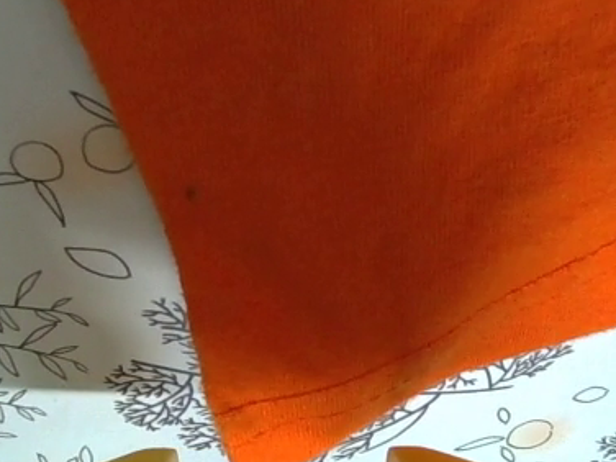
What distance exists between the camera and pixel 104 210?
0.270ft

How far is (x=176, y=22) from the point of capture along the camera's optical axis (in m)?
0.070

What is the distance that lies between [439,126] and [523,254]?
0.077 feet

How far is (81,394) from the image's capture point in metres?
0.101

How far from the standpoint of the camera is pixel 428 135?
0.268 ft

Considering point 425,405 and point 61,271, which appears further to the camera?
point 425,405

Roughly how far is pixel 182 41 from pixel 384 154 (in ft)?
0.094

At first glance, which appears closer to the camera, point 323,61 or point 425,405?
point 323,61

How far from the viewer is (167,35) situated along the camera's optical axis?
7.0cm

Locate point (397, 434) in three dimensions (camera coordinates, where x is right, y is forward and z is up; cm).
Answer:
(1.6, 11.9, -3.8)

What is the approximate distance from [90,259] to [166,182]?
1.7 centimetres

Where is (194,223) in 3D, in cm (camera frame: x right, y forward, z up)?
(-1.5, 8.5, 0.1)

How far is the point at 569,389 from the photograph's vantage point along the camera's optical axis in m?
0.118

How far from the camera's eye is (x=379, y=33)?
7.4cm

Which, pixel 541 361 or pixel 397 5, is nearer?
pixel 397 5

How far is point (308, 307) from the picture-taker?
0.307ft

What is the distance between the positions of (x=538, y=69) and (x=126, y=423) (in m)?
0.083

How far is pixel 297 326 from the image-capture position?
0.095 m

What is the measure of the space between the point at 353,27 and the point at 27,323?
0.203 feet

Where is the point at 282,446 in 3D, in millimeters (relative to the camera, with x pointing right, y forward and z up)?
(-4, 109, -37)
